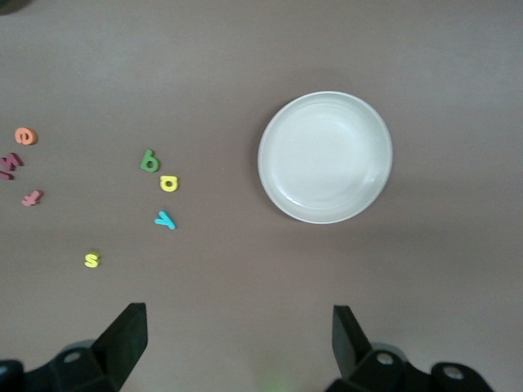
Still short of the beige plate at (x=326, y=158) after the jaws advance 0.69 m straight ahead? Nope
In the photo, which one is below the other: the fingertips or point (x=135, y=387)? Point (x=135, y=387) appears below the fingertips in the photo.
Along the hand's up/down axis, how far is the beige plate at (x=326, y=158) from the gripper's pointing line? Offset is 0.082 m up.
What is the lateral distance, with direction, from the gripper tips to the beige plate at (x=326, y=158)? For the beige plate at (x=326, y=158): 0.112 m right.
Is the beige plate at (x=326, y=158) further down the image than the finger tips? Nope.
